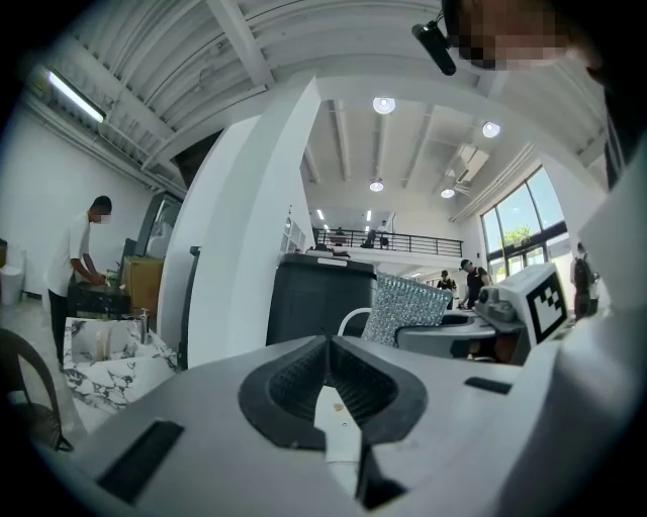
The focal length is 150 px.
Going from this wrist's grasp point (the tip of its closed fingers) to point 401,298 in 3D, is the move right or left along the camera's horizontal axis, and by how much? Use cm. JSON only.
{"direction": "right", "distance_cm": 7.8}

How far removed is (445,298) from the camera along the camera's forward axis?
138 mm

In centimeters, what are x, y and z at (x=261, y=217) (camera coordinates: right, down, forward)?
(-23.1, -15.0, 51.9)

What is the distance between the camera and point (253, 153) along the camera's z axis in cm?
54.5

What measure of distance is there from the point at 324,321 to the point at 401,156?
556.9cm

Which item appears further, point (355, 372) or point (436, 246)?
point (436, 246)

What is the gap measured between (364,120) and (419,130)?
1.583 m

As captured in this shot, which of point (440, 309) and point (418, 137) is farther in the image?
point (418, 137)

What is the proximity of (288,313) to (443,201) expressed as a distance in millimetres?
6957

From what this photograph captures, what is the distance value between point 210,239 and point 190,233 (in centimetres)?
89.1

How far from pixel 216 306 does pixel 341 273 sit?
0.519 m

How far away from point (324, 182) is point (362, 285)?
6152 millimetres

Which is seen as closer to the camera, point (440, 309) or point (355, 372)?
point (355, 372)

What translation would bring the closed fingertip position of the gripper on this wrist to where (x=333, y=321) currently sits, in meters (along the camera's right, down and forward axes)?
(0.030, 0.235, 0.551)

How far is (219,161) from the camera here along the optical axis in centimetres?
113.6

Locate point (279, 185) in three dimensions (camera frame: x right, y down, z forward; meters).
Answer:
(-0.197, -0.321, 0.608)

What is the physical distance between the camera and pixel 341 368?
3.47 inches

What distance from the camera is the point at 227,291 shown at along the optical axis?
0.415 m

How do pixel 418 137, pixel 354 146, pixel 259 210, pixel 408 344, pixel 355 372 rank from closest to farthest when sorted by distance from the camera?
1. pixel 355 372
2. pixel 408 344
3. pixel 259 210
4. pixel 418 137
5. pixel 354 146

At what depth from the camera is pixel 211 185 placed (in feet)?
3.689

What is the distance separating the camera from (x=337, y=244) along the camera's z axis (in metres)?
6.092

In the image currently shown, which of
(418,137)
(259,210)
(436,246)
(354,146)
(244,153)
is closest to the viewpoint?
(259,210)

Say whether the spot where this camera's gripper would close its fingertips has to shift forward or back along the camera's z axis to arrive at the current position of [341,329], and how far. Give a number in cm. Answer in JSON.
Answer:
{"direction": "forward", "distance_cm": 40.5}

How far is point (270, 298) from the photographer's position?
629 millimetres

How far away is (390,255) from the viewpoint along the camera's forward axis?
17.947ft

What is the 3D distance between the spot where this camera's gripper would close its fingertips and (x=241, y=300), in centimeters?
44.6

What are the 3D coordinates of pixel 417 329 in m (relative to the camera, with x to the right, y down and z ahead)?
(0.097, 0.075, 0.136)
